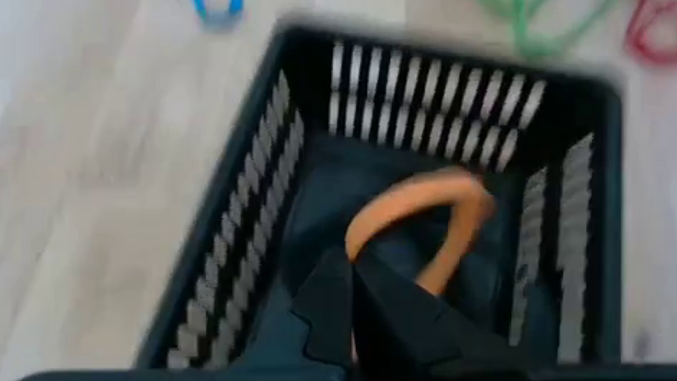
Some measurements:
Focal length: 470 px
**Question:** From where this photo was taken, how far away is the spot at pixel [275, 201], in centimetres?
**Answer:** Around 16.6 centimetres

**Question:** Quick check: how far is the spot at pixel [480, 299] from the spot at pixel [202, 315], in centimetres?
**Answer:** Around 9.4 centimetres

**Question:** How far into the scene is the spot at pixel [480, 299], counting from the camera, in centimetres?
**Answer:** Around 16.6 centimetres

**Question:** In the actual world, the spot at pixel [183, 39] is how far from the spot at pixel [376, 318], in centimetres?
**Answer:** Around 18.6 centimetres

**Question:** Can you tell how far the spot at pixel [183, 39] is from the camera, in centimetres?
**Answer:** Around 21.9 centimetres

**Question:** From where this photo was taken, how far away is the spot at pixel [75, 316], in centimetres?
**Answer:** Around 16.2 centimetres

